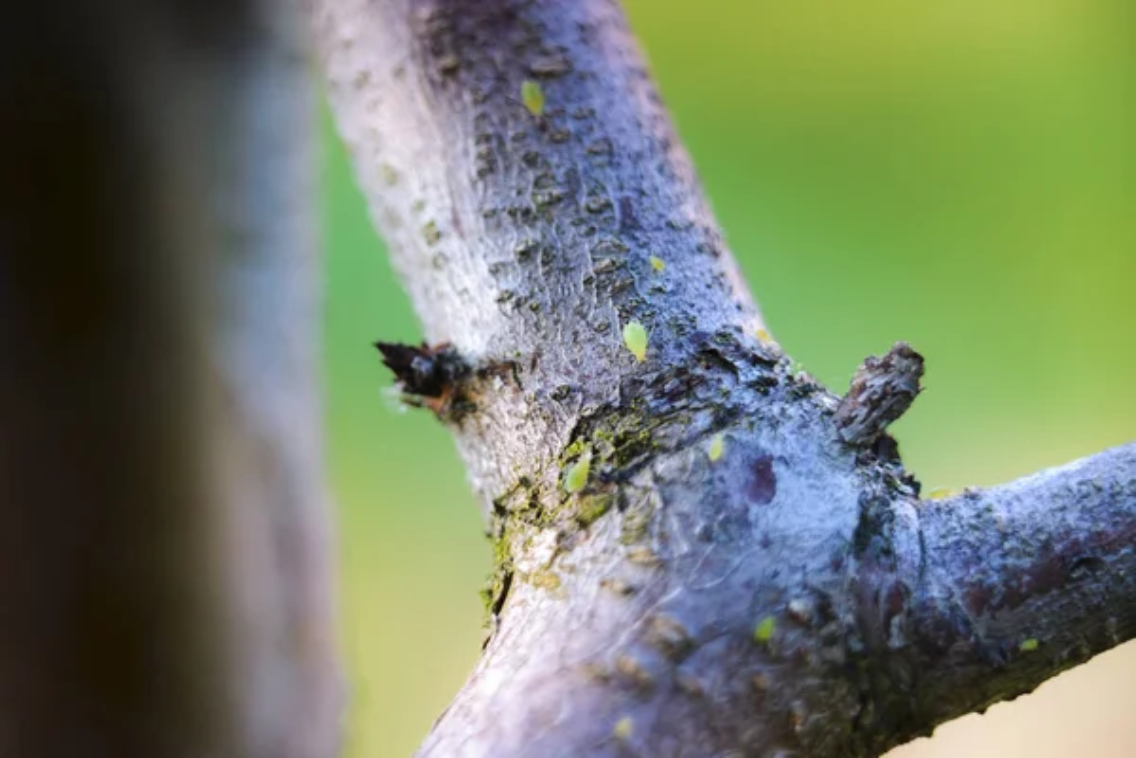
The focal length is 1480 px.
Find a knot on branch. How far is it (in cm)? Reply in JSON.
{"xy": [879, 397], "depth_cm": 9.4}
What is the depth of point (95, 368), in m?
0.073
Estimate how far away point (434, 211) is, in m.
0.114
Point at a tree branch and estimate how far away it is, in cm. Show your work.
Pixel: (1023, 582)
Endpoints: (917, 717), (1135, 444)
Apparent size = sqrt((1135 - 917)^2 + (717 - 444)^2) = 349 px
Real size: about 2.1 cm
Depth = focal length * real size / apparent size = 1480 * 2.1 / 349 = 8.9 cm
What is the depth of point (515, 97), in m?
0.110
